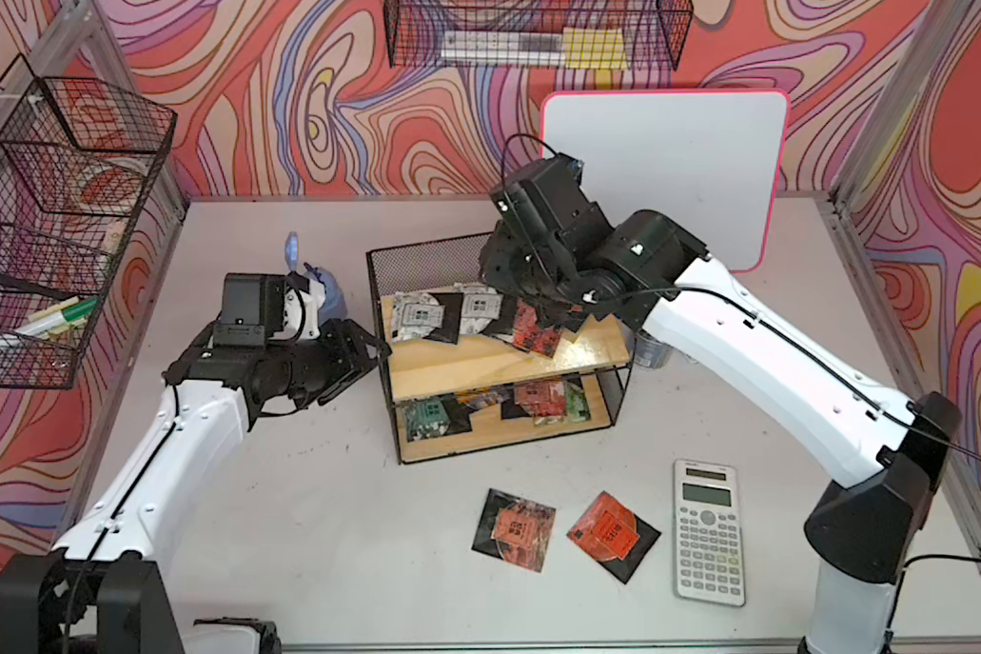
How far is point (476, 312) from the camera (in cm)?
86.0
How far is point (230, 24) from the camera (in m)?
1.009
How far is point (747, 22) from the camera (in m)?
1.023
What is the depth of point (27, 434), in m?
0.856
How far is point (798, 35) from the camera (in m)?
1.030
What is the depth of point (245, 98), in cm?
111.3
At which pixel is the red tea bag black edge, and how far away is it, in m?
(513, 529), 0.859 m
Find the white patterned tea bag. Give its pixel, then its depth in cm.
(415, 314), 86.1 cm
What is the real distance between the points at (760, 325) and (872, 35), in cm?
76.0
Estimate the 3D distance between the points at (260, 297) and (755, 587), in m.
0.657
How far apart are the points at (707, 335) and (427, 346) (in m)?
0.413
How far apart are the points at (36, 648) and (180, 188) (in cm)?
92.8
